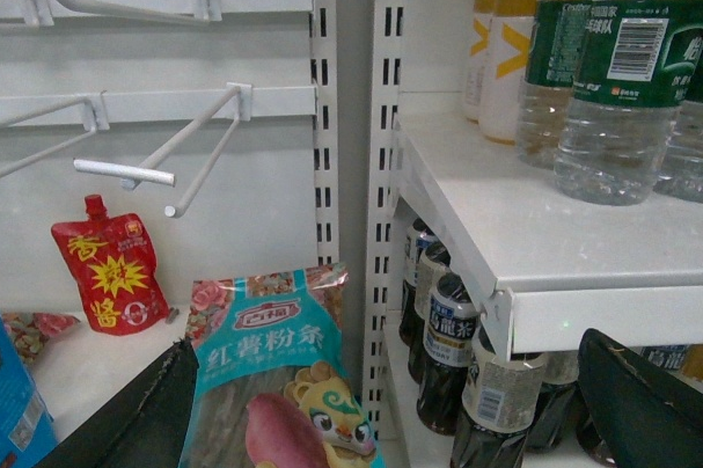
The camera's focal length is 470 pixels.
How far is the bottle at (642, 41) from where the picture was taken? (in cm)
25.2 cm
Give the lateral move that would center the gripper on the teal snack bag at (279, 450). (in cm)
left: 5.8 cm
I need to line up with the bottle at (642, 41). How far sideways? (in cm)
right: 15.5 cm
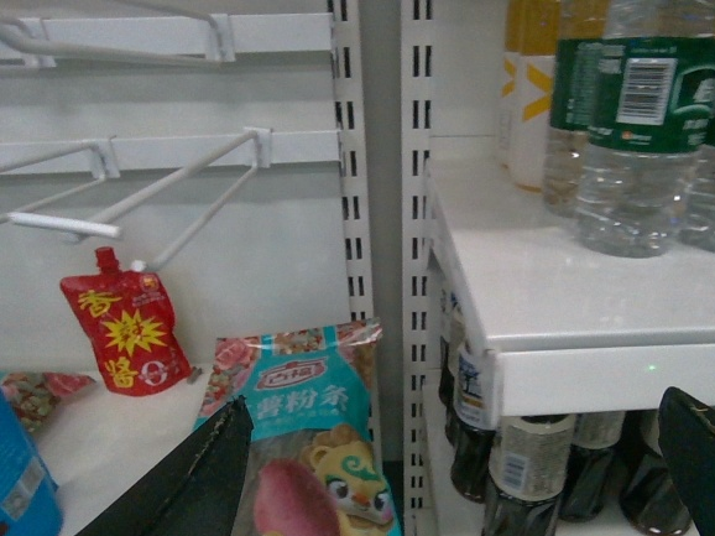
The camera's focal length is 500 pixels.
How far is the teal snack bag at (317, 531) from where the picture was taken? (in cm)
36.2 cm
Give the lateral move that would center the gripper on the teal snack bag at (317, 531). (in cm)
left: 7.4 cm
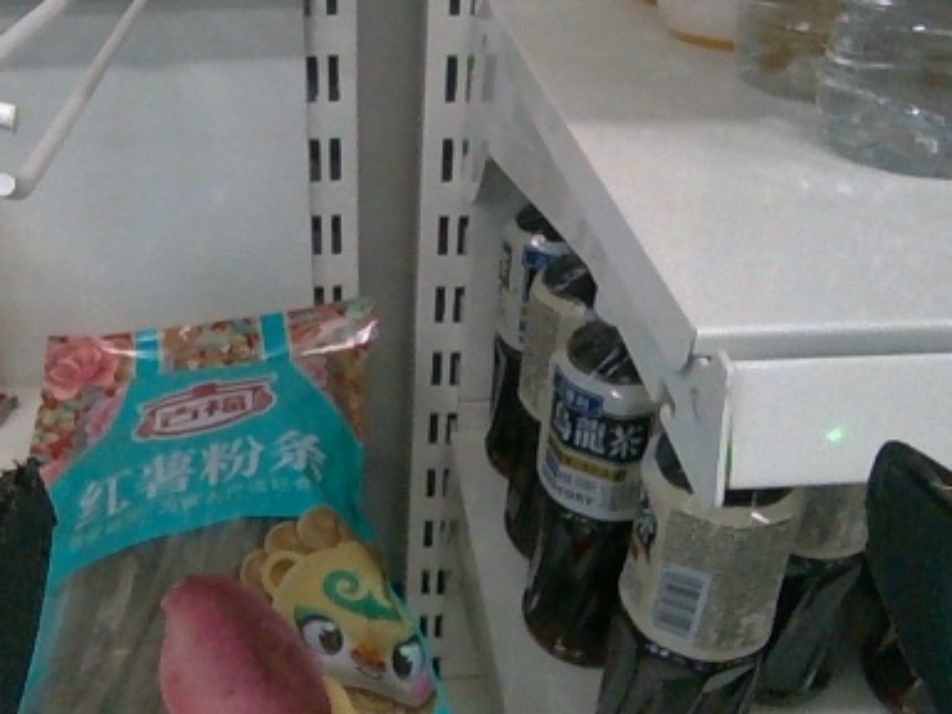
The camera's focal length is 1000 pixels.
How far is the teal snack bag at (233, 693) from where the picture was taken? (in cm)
36.8 cm
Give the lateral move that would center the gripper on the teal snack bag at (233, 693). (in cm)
left: 5.7 cm
